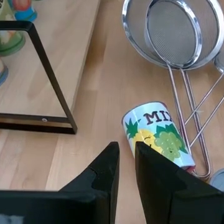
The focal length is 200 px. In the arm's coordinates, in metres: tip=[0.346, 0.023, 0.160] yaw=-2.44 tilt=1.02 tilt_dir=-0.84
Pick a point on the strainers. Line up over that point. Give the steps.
Strainers: pixel (174, 31)
Where the gripper would land: (121, 216)
Offset right in the image ≈ 0.097 m
Offset up in the image ≈ 0.261 m
Image right, in the arm's axes = (cos(yaw), sin(yaw)) = (cos(-2.44), sin(-2.44)) = (-0.764, -0.645)
Image up, in the arm's axes = (-sin(yaw), cos(yaw)) = (0.645, -0.764)
Move = offset right * image right + offset up * image up = 0.097 * (-0.764, -0.645) + 0.261 * (0.645, -0.764) = (0.094, -0.262) m
New position = tip + move = (0.346, 0.023) + (0.094, -0.262) = (0.440, -0.239) m
Length of the move = sqrt(0.094^2 + (-0.262)^2) = 0.278 m
Lined up to begin with (within 0.02 m)? 0.278 >= 0.02, so no
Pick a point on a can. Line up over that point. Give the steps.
Can: pixel (160, 138)
Where the gripper would land: (121, 216)
Offset right in the image ≈ 0.044 m
Offset up in the image ≈ 0.065 m
Image right, in the arm's axes = (cos(yaw), sin(yaw)) = (cos(-2.44), sin(-2.44)) = (-0.764, -0.645)
Image up, in the arm's axes = (-sin(yaw), cos(yaw)) = (0.645, -0.764)
Move = offset right * image right + offset up * image up = 0.044 * (-0.764, -0.645) + 0.065 * (0.645, -0.764) = (0.008, -0.078) m
New position = tip + move = (0.346, 0.023) + (0.008, -0.078) = (0.354, -0.055) m
Length of the move = sqrt(0.008^2 + (-0.078)^2) = 0.078 m
Lined up to begin with (within 0.02 m)? 0.078 >= 0.02, so no
